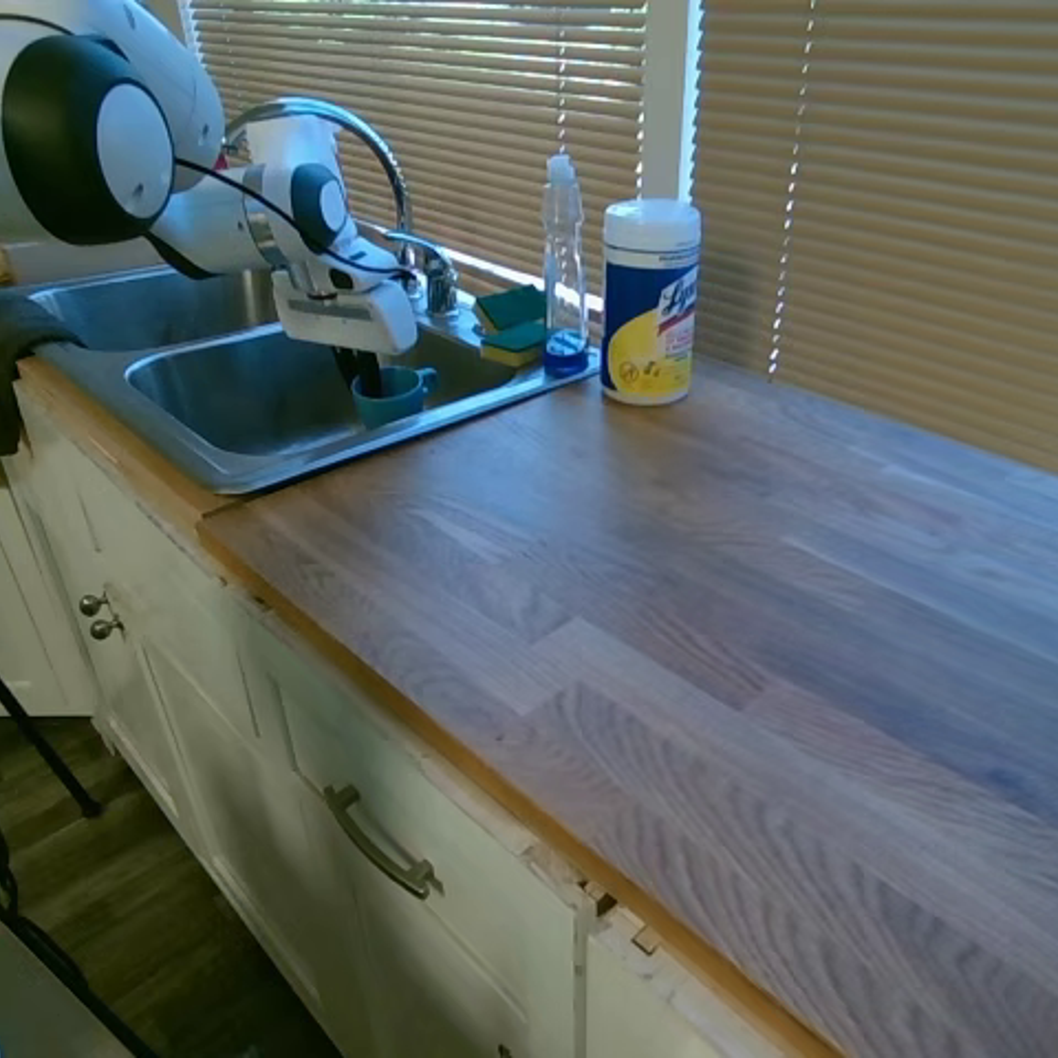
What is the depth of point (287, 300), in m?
1.023
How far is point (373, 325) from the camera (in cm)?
95.6
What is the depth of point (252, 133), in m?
0.856
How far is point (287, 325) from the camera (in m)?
1.046
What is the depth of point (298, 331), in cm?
104.1
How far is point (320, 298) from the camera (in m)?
0.963
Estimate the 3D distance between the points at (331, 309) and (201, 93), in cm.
39.3
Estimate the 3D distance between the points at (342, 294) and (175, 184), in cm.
30.2
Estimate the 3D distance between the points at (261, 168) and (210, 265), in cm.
10.9
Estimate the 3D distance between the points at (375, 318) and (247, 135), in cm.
21.4
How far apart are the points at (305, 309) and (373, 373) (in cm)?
10.6
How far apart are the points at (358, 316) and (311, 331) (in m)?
0.095
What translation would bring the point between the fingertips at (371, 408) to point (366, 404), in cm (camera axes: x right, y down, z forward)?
-0.1, -0.3, -1.7
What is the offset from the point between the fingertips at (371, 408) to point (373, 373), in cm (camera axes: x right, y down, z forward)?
1.1, -3.8, -3.4
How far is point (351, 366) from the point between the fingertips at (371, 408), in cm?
6.2
